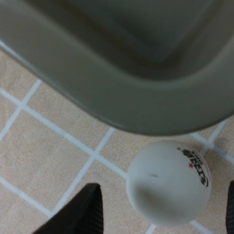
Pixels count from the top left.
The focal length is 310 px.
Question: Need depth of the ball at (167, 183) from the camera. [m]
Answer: About 0.137 meters.

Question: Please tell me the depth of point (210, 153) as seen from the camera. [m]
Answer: Somewhere near 0.177 meters.

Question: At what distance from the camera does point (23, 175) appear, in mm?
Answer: That's 183 millimeters.

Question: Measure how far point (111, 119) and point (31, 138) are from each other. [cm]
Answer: 10.7 centimeters

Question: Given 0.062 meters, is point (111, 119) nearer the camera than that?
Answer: no

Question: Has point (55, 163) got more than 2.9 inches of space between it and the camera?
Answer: yes

